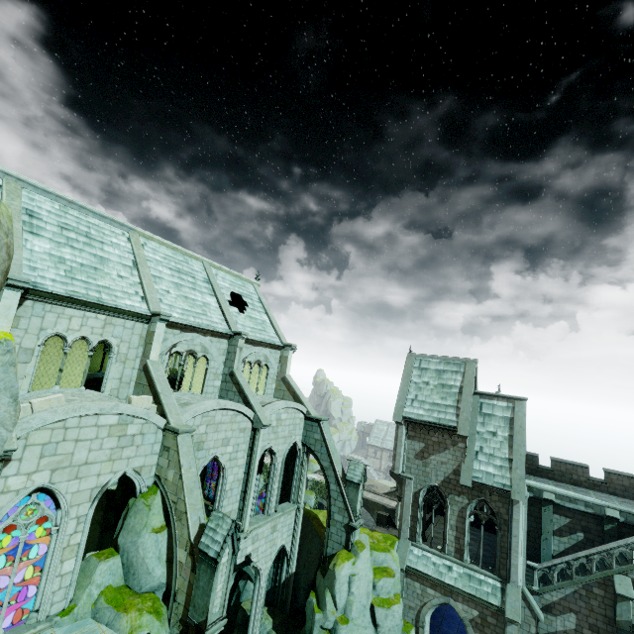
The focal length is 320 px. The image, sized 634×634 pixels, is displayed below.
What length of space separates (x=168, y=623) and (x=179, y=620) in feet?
2.20

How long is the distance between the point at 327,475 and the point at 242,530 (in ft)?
21.3

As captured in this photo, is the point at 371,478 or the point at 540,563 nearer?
the point at 540,563

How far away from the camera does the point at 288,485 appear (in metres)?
23.8

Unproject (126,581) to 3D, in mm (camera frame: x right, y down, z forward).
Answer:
(-7510, 10436, 12484)

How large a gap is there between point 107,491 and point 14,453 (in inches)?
868

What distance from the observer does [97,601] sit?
38.1ft

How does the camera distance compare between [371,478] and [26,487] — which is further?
[371,478]

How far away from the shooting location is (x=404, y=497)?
2398 centimetres

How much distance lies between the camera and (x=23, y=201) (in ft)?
50.8

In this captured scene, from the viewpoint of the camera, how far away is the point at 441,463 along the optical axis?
77.0 feet

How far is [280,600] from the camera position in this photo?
2198cm

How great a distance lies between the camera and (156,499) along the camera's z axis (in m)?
13.4

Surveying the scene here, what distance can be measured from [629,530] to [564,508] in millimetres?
3273

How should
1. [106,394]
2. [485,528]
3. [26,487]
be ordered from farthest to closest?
1. [485,528]
2. [106,394]
3. [26,487]

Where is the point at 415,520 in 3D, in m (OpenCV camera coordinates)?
(7.32, 15.12, 23.55)

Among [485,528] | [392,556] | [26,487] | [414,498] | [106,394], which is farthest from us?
[485,528]

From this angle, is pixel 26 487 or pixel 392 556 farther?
pixel 392 556

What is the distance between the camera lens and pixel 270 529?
2059 cm

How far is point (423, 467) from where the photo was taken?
78.8 feet

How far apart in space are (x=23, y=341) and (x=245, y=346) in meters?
12.5

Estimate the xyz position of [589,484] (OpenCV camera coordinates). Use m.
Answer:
(20.61, 12.68, 23.94)

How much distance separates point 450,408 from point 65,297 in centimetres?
2466
